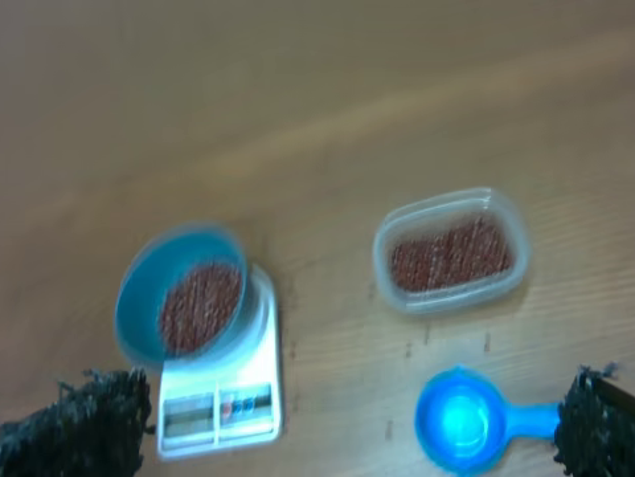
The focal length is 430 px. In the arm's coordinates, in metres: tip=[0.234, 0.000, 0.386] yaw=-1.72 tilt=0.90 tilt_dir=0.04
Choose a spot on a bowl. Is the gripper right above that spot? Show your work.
Bowl: at (423, 217)
Where the gripper would land: (448, 433)
Error right in the picture ≈ -0.008 m
Error up in the picture ≈ 0.231 m
Picture right, in the arm's axes = (cos(yaw), sin(yaw)) = (cos(-1.72), sin(-1.72)) = (-0.149, -0.989)
Picture up, in the arm's axes = (-sin(yaw), cos(yaw)) = (0.989, -0.149)
Move = error right × picture right + error up × picture up = -0.008 × (-0.149, -0.989) + 0.231 × (0.989, -0.149) = (0.230, -0.027) m
Target = tip + move = (0.234, 0.000) + (0.230, -0.027) = (0.464, -0.027) m
Length of the move = √(0.230² + (-0.027)²) = 0.232 m
Lined up (within 0.02 m)? 0.232 ≥ 0.02, so no
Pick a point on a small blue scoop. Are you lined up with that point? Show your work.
Small blue scoop: at (467, 423)
Where the gripper would land: (448, 433)
Error right in the picture ≈ 0.019 m
Error up in the picture ≈ 0.009 m
Picture right, in the arm's axes = (cos(yaw), sin(yaw)) = (cos(-1.72), sin(-1.72)) = (-0.149, -0.989)
Picture up, in the arm's axes = (-sin(yaw), cos(yaw)) = (0.989, -0.149)
Move = error right × picture right + error up × picture up = 0.019 × (-0.149, -0.989) + 0.009 × (0.989, -0.149) = (0.006, -0.020) m
Target = tip + move = (0.234, 0.000) + (0.006, -0.020) = (0.240, -0.020) m
Length of the move = √(0.006² + (-0.020)²) = 0.021 m
Lined up (within 0.02 m)? 0.021 ≥ 0.02, so no
